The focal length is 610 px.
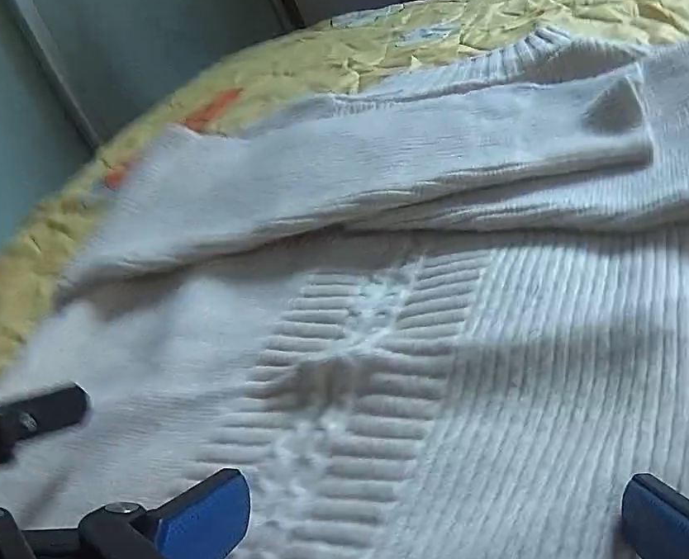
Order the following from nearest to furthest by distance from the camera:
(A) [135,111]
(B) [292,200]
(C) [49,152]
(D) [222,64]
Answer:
1. (B) [292,200]
2. (D) [222,64]
3. (C) [49,152]
4. (A) [135,111]

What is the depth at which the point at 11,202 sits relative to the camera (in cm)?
97.4

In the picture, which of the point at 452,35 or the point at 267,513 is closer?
the point at 267,513

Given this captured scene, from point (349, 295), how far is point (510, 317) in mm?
83

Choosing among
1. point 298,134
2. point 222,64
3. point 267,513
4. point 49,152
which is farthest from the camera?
point 49,152

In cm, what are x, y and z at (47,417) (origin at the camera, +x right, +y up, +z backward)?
(-12.5, -5.3, -22.9)

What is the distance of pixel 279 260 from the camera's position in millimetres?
318

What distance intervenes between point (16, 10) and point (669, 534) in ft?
3.96

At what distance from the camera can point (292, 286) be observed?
0.29m

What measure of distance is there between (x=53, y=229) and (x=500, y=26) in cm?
48.0

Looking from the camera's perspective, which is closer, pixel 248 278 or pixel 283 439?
pixel 283 439

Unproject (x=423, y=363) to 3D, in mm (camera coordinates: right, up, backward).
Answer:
(28, -30, -214)

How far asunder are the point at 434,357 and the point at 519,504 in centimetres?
6.9

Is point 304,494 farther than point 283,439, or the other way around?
point 283,439

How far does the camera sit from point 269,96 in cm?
61.6

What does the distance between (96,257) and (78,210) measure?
23.4 centimetres

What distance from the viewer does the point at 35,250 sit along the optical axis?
56.6cm

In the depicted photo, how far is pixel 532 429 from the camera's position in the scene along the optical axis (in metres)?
0.18

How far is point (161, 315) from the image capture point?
0.33 meters

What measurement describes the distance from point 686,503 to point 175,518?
0.10 m

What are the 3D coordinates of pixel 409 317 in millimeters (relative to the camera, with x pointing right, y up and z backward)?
(25, -15, -241)

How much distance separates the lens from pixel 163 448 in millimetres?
240

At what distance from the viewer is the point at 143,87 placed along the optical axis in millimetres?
1220
